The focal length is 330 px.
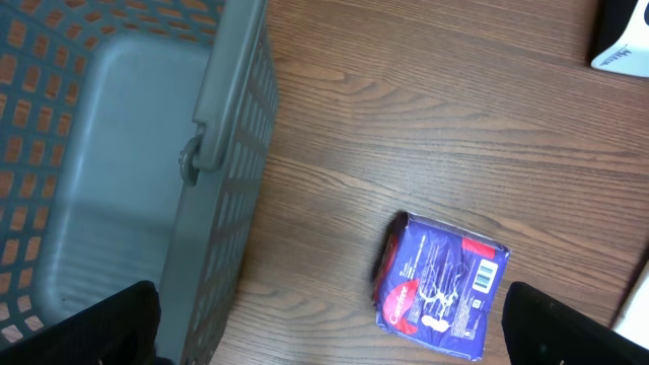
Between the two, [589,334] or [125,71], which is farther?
[125,71]

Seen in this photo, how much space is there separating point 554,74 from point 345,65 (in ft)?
0.859

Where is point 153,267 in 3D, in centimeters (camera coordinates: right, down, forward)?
(-21.5, 10.4, 40.9)

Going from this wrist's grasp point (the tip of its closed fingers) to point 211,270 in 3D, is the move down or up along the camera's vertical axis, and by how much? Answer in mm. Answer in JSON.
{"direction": "down", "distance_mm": 30}

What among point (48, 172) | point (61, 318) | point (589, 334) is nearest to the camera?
point (589, 334)

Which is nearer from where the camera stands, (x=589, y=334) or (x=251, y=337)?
(x=589, y=334)

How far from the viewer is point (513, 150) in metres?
0.406

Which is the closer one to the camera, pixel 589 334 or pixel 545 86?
pixel 589 334

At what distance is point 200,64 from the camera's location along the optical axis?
416mm

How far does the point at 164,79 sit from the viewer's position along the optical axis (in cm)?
41.7

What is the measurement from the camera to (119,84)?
0.418 meters

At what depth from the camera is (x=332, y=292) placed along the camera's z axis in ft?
1.339

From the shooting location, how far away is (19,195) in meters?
0.349

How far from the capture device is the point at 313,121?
41.6 centimetres

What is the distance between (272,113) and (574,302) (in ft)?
1.409

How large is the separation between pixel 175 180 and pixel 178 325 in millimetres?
267

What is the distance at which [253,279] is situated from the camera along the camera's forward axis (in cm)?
41.2

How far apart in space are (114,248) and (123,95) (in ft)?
0.639

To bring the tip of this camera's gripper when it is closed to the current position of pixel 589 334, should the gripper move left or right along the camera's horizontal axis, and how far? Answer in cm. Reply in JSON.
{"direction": "right", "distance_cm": 5.2}

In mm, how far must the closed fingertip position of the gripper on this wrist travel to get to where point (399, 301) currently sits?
280

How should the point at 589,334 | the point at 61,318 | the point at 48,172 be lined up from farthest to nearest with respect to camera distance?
the point at 61,318, the point at 48,172, the point at 589,334

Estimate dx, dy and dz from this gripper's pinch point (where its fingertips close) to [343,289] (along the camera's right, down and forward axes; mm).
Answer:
(22, 97, 313)

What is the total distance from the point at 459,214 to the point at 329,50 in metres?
0.264

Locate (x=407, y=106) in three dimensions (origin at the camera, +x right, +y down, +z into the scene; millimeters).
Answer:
(102, -96, 413)

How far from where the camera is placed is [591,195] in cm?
40.1

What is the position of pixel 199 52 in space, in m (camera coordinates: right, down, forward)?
(-0.159, -0.166, 0.412)

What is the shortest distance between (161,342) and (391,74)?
36.9 cm
